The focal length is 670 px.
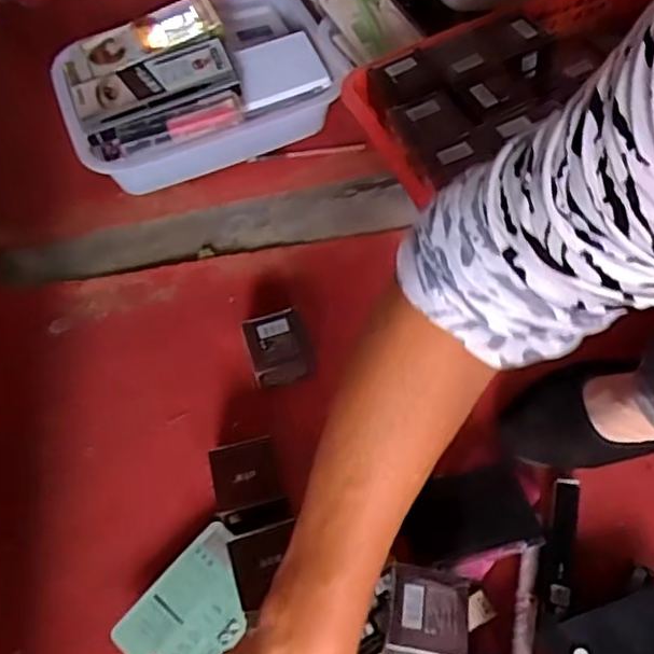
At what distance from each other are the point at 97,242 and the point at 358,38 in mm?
352

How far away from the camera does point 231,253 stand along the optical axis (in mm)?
679

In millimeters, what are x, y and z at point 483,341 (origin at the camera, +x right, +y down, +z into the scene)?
(68, 6, 297)

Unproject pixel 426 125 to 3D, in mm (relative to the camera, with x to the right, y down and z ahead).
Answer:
(81, -166, 547)

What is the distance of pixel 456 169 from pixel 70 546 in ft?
1.408

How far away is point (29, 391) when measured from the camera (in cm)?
60.0

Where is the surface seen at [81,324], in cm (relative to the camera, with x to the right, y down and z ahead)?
(-23.5, -0.3, 63.8)

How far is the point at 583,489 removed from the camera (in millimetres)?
552

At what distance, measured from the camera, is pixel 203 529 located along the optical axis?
1.777 ft

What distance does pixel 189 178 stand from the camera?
0.723 metres

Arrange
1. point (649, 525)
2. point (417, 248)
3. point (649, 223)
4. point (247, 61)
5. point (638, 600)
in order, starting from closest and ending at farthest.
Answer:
point (649, 223) < point (417, 248) < point (638, 600) < point (649, 525) < point (247, 61)

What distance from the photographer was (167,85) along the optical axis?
26.25 inches

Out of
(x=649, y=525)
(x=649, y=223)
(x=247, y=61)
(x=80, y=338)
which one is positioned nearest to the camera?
(x=649, y=223)

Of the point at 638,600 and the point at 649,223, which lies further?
the point at 638,600

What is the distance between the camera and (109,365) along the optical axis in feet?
2.056

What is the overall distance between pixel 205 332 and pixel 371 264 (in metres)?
0.178

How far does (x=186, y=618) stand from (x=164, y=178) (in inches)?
16.82

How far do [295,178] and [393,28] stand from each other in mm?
190

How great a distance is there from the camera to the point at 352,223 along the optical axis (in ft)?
2.239

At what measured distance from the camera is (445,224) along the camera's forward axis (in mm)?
291

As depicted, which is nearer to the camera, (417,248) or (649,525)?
(417,248)

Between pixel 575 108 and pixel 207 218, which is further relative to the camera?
pixel 207 218

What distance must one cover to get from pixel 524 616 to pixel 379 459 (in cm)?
26.3
